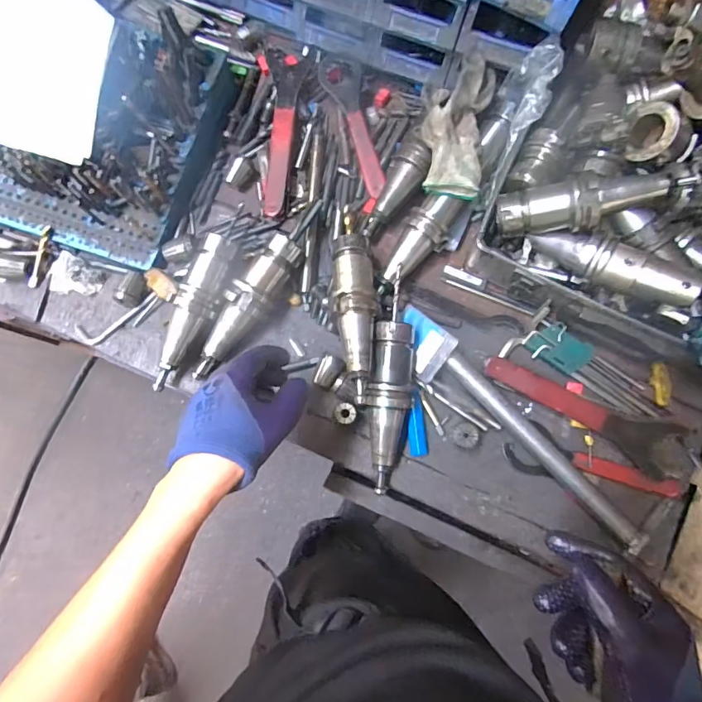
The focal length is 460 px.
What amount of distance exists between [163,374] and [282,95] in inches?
15.43

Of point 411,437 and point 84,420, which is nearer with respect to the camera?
point 411,437

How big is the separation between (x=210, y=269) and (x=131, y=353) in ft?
0.483

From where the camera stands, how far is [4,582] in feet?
4.043

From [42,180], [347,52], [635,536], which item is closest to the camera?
[635,536]

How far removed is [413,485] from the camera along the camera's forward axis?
1.780 feet

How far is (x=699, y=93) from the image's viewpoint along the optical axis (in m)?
0.488

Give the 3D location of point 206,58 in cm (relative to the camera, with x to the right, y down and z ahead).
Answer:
(-18.1, -36.7, 57.5)

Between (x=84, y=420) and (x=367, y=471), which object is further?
(x=84, y=420)

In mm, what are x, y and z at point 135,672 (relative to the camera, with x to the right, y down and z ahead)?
(-155, 232, 331)

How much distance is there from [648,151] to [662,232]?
9.0cm

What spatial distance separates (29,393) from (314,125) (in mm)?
1210

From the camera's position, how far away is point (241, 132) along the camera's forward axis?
60.8 centimetres

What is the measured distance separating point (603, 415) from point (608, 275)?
0.167 metres

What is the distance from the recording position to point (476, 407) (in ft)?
1.800

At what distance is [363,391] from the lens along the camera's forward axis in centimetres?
52.1

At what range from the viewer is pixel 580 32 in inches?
21.14

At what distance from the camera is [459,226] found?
0.579 metres

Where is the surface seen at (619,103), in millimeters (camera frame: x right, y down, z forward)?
(301, -277, 514)

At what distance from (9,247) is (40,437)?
3.075 feet

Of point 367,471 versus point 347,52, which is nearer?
point 367,471

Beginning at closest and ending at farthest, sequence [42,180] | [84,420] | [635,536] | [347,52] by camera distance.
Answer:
[635,536] < [42,180] < [347,52] < [84,420]

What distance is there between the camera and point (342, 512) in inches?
49.51
